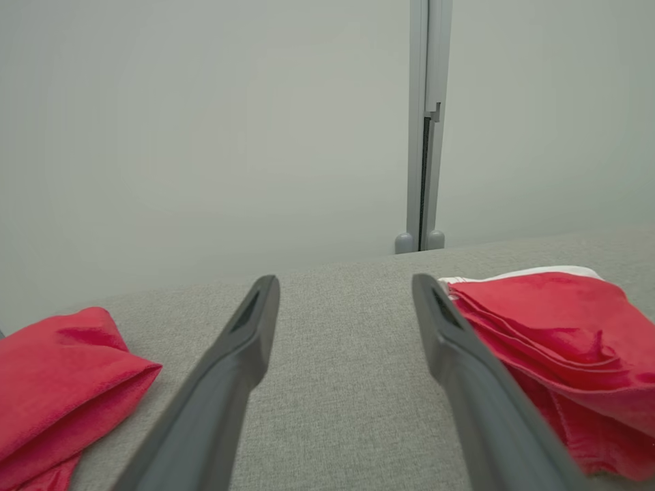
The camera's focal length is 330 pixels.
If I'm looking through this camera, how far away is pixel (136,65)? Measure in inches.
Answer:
22.4 in
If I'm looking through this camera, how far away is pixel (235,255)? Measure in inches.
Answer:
28.9 in
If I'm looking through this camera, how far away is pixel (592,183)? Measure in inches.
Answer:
27.7 in
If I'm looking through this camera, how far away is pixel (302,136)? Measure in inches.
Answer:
25.0 in
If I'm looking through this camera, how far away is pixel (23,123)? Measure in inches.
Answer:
23.3 in
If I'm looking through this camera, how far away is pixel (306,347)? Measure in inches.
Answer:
10.7 in
